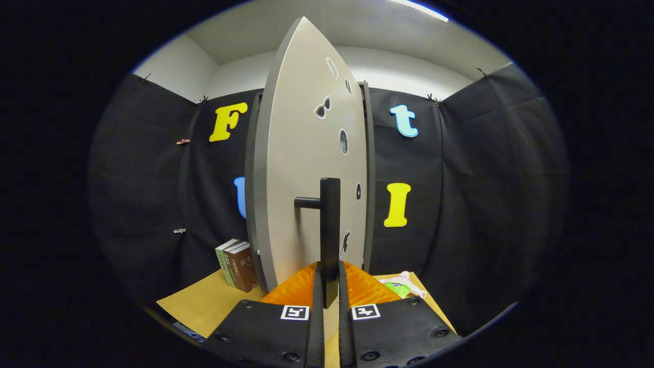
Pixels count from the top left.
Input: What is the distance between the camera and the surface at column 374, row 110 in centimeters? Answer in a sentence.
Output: Seen from the camera, the surface at column 374, row 110 lies at a depth of 97.2 centimeters.
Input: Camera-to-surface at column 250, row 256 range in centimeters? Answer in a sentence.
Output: The surface at column 250, row 256 has a depth from the camera of 64.9 centimeters.
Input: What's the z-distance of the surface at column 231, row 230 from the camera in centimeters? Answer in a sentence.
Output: The range from the camera to the surface at column 231, row 230 is 89.2 centimeters.
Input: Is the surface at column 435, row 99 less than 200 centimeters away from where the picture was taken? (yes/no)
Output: Yes.
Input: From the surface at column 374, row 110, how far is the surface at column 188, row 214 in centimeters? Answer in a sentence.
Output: Going straight from the surface at column 374, row 110 to the surface at column 188, row 214 covers 150.4 centimeters.
